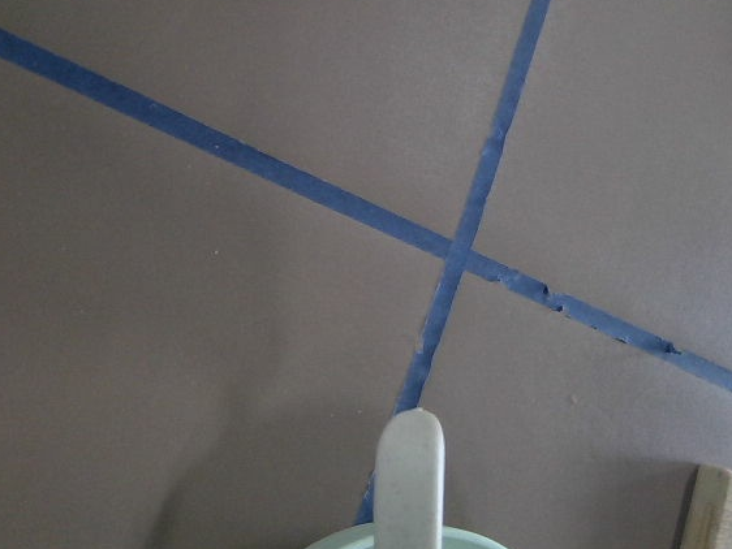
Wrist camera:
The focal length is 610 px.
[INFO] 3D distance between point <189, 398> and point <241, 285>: 48 mm
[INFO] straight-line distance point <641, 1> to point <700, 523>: 268 mm
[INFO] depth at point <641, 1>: 320 mm
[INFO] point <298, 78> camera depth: 255 mm
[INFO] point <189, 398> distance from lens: 232 mm
